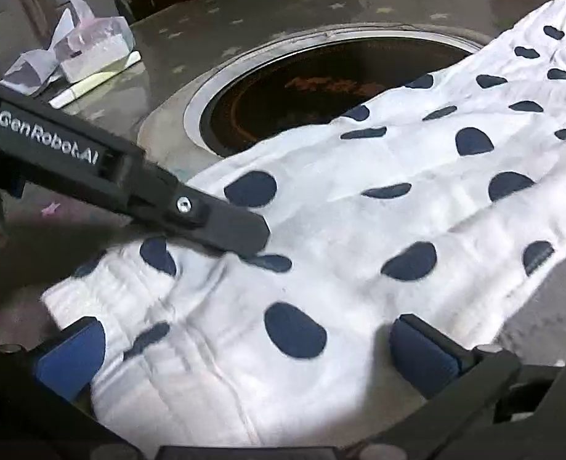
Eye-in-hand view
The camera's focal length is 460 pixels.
the spot at pixel 563,153 depth from viewpoint ... 184mm.
more remote of the spot at pixel 18,26 and the spot at pixel 358,50 ... The spot at pixel 18,26.
depth at the spot at pixel 550,245 ... 161mm.
